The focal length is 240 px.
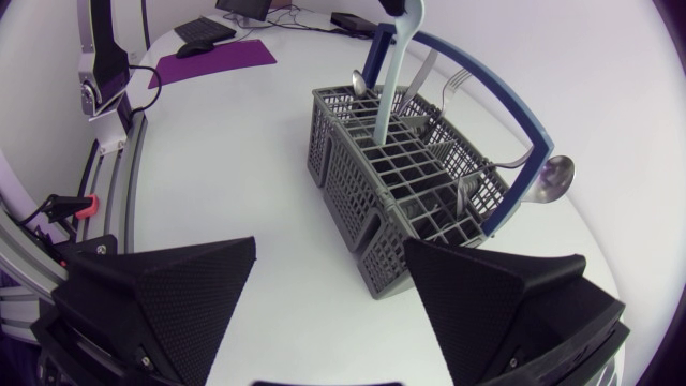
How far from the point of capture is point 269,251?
256 millimetres

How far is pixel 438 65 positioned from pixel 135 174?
3.062 ft

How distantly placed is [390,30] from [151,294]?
26.7cm

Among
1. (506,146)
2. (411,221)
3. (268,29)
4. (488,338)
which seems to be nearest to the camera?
(488,338)

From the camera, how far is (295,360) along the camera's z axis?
0.182 metres

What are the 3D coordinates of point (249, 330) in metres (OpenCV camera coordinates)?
(-0.081, 0.146, 0.194)

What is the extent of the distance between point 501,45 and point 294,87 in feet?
2.043

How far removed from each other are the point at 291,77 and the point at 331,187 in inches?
14.70

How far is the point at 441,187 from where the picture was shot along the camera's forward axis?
0.188 m

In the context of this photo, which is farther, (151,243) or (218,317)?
(151,243)

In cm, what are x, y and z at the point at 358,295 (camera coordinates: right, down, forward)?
(2.7, 12.2, 23.7)

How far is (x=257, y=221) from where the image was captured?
0.914 ft

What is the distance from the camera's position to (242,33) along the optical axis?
0.765 m

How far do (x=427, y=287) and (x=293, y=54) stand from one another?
0.719 metres

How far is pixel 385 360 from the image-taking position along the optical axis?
191mm

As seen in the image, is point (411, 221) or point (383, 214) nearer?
point (411, 221)

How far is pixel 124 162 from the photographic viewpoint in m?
0.252

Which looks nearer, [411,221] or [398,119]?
[411,221]

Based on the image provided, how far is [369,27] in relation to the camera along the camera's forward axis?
900 mm

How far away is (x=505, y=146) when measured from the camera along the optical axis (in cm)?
50.6

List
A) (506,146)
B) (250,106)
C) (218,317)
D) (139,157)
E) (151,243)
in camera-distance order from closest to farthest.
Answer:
(218,317) < (151,243) < (139,157) < (250,106) < (506,146)

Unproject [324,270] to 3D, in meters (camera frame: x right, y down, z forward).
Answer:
(-0.009, 0.097, 0.251)

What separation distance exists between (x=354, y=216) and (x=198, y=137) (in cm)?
28.9
